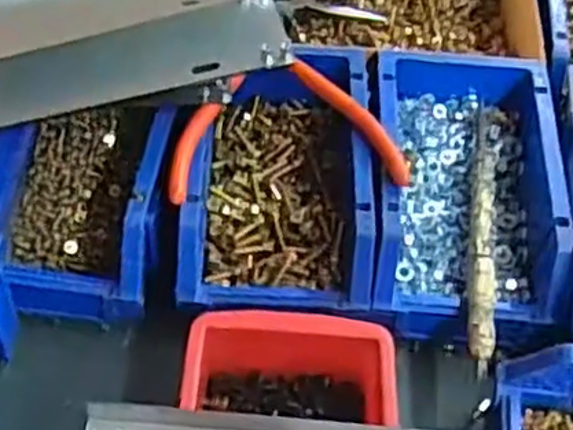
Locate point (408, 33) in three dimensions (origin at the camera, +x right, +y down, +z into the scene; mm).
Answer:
(85, -126, 604)

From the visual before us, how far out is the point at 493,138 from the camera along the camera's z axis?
1.714 feet

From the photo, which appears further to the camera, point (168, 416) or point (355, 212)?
point (355, 212)

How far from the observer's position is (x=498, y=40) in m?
0.609

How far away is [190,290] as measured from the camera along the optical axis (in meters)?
0.445

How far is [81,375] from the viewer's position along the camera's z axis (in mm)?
466

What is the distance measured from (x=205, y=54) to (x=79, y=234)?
0.424 feet

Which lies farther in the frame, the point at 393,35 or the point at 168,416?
the point at 393,35

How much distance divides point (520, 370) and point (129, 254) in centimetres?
19.8

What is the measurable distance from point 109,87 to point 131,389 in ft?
0.523

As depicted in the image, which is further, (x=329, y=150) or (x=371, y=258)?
(x=329, y=150)

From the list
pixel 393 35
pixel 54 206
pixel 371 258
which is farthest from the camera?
pixel 393 35

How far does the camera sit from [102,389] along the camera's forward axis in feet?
1.525

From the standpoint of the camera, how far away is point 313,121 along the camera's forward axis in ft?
1.750

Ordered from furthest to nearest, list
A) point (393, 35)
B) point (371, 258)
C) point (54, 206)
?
point (393, 35), point (54, 206), point (371, 258)

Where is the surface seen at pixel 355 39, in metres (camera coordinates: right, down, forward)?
(0.047, -0.122, 0.601)

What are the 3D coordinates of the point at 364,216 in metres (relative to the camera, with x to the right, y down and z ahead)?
(0.040, 0.001, 0.443)

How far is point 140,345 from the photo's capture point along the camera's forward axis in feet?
1.556

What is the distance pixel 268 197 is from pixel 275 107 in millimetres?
70

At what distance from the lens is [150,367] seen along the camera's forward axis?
47.1 cm

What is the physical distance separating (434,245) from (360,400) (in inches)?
3.84

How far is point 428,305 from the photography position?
17.95 inches

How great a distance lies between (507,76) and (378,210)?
14.9cm
